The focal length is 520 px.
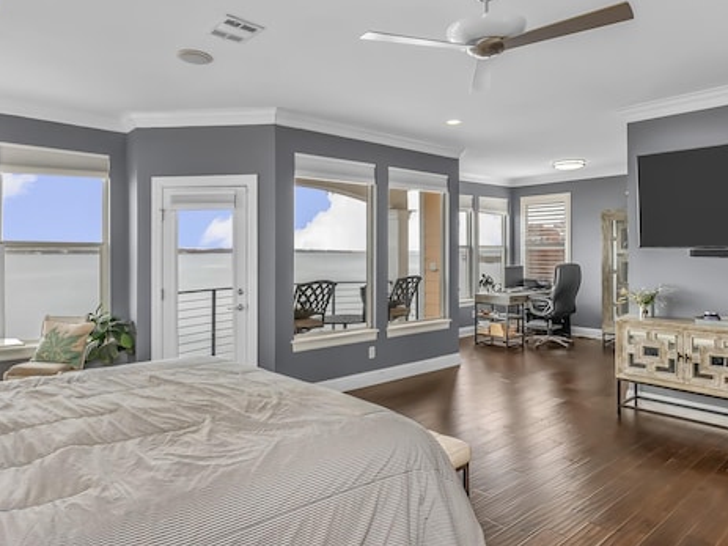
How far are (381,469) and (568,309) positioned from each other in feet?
21.4

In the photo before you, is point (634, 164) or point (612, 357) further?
point (612, 357)

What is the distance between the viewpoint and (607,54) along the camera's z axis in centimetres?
335

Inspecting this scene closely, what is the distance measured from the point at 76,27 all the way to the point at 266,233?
2.13 metres

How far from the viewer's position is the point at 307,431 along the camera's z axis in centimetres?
175

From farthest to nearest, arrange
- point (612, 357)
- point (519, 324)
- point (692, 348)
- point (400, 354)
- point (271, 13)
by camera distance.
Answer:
point (519, 324)
point (612, 357)
point (400, 354)
point (692, 348)
point (271, 13)

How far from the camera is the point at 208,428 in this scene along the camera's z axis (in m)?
1.80

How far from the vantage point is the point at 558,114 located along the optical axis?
4.74 metres

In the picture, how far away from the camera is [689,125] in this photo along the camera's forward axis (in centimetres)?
431

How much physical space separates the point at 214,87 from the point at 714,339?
4149 mm

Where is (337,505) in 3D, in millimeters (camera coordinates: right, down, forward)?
(-80, 692, 1530)

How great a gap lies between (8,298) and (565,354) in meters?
6.29

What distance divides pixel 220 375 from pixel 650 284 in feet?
12.7

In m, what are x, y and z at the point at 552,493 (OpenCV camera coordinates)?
(1.05, 1.22, 2.86)

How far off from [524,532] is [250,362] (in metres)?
2.83

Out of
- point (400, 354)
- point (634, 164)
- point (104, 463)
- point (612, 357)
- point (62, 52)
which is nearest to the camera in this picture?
point (104, 463)

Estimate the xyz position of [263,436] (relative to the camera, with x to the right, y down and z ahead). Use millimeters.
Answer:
(-336, 547, 1725)

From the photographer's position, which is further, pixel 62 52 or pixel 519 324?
pixel 519 324

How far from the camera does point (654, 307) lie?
4581mm

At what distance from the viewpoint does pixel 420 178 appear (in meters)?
5.90

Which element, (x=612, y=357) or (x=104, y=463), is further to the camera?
(x=612, y=357)

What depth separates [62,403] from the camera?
209 cm

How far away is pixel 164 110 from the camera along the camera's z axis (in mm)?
4532
